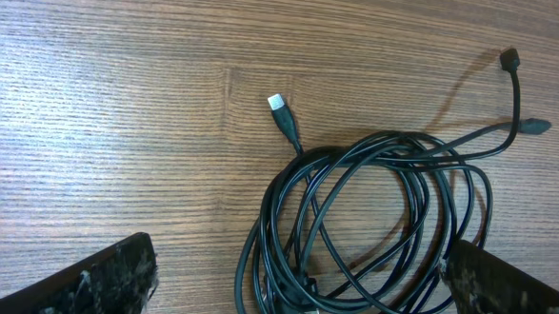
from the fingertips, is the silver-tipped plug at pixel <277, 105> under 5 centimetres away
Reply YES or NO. NO
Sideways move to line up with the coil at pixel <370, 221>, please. Right 4.3 centimetres
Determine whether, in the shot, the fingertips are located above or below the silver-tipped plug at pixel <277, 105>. Below
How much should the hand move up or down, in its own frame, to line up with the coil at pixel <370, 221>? Down 5.8 centimetres
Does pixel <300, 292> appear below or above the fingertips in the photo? Below
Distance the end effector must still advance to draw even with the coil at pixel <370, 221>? 8.4 centimetres
